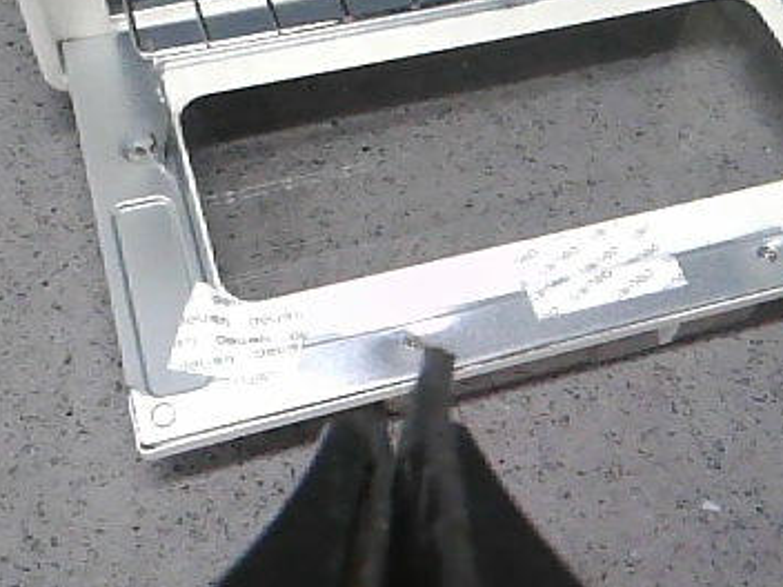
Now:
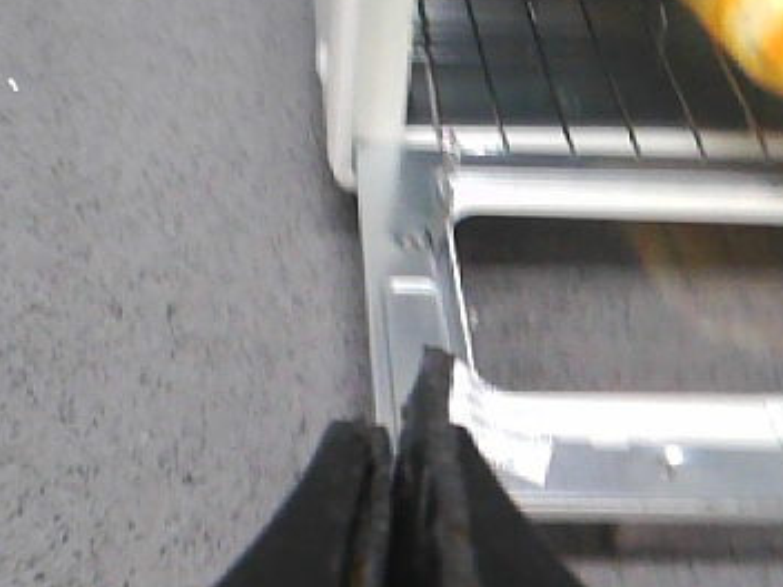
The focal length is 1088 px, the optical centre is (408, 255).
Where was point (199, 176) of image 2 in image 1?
out of view
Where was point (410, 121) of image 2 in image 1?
[112, 8]
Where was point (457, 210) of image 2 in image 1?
[180, 102]
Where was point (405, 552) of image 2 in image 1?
on the gripper
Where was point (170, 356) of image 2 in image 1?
out of view
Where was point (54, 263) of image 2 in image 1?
out of view
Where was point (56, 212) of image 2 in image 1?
out of view
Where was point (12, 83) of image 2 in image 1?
out of view
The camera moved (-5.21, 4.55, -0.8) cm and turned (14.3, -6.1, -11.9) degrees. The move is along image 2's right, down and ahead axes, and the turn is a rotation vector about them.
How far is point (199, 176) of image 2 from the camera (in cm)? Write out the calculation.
Match in image 1: out of view, so can't triangulate
Estimated depth ≈ 45.5 cm
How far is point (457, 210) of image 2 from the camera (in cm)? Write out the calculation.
Match in image 1: (180, 102)
Lens distortion: small
With the camera's turn undone = (180, 102) rotated by (-14.3, 6.1, 11.9) degrees = (307, 343)
Disparity in x = 307 − 457 = -150 px
Pixels from centre = 307 − 408 = -101 px
Depth = (focal length × move right − pixels from centre × move ahead) / disparity = (1088 × (-5.21) − (-101) × (-0.8)) / (-150) = (-5668.48 − 80.8) / (-150) = -5749.28 / (-150) = 38.3 cm
